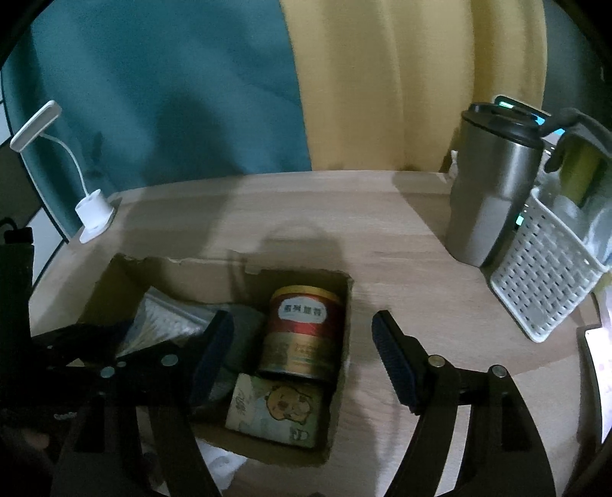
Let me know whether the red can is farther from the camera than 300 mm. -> nope
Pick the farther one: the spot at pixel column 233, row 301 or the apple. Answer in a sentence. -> I can't spot any apple.
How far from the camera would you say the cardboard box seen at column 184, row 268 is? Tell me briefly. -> 189 mm, roughly.
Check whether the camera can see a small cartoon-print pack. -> yep
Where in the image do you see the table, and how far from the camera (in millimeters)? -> column 383, row 222, 290 mm
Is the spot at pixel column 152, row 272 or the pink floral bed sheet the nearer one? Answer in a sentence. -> No pink floral bed sheet in view, so I can't say.
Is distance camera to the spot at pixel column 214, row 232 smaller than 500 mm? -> yep
